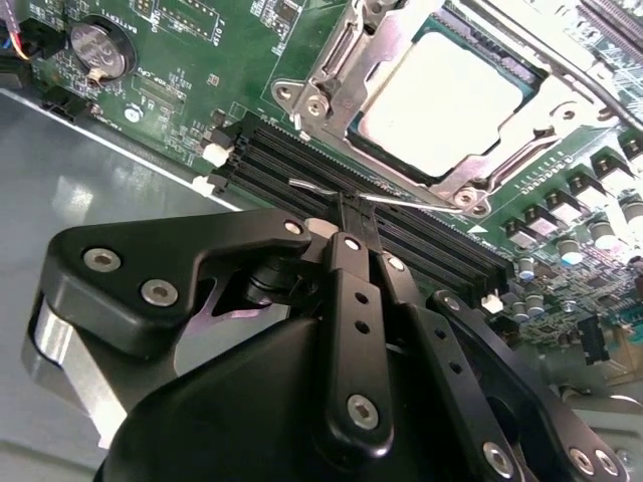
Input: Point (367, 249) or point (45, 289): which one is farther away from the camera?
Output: point (367, 249)
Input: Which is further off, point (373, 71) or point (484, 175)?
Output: point (484, 175)
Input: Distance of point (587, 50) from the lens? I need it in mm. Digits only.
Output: 115
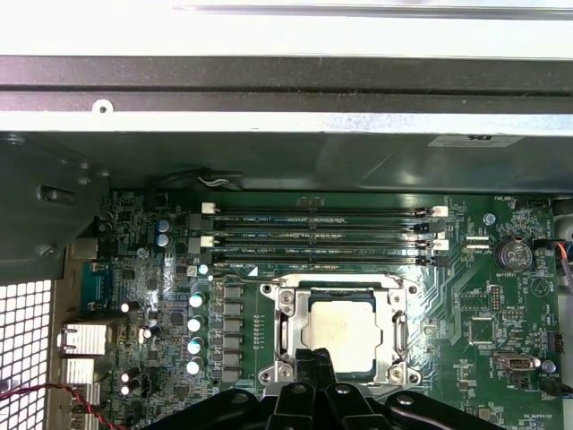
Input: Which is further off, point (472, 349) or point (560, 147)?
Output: point (472, 349)
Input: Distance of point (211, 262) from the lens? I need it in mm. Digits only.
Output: 228
